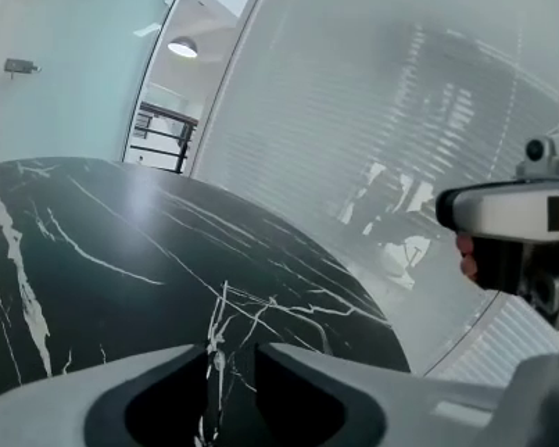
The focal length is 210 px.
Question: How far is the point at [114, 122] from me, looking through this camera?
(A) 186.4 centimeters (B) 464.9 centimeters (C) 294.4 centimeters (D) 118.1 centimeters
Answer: (D)

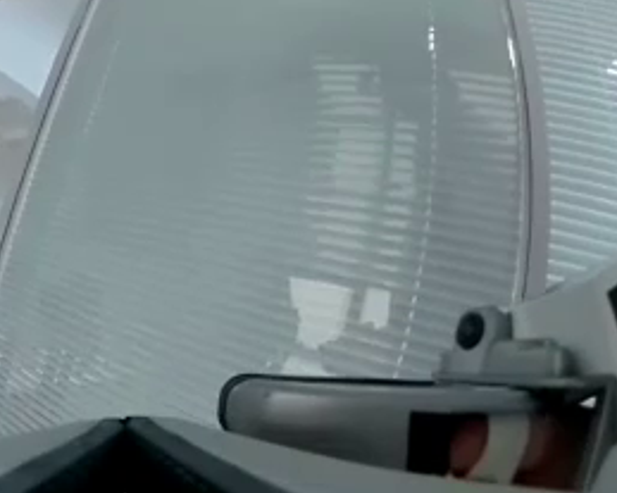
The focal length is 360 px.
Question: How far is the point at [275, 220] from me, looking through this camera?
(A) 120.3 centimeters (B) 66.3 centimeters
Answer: (B)

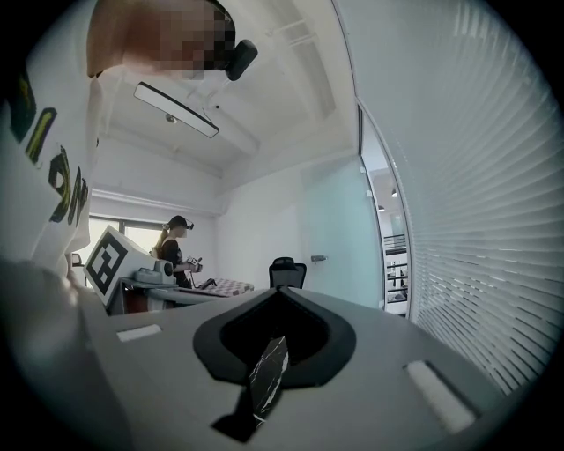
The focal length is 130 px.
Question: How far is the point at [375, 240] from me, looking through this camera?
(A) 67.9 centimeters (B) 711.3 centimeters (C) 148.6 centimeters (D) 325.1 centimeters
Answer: (C)

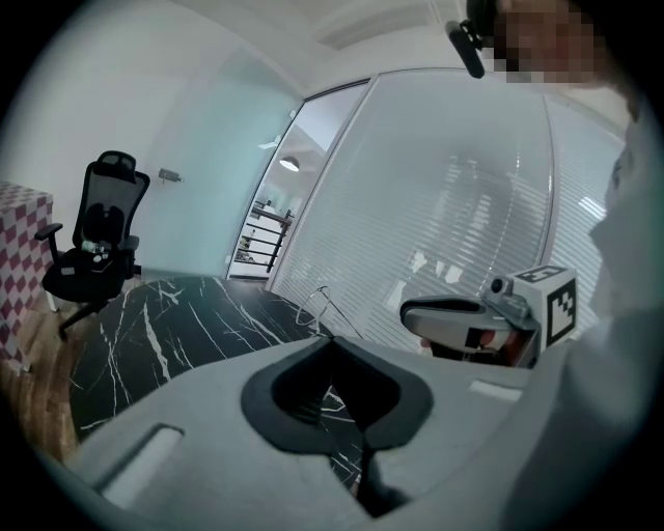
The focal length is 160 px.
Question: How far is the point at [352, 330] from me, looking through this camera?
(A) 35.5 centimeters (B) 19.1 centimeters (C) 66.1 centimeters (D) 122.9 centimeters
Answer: (C)

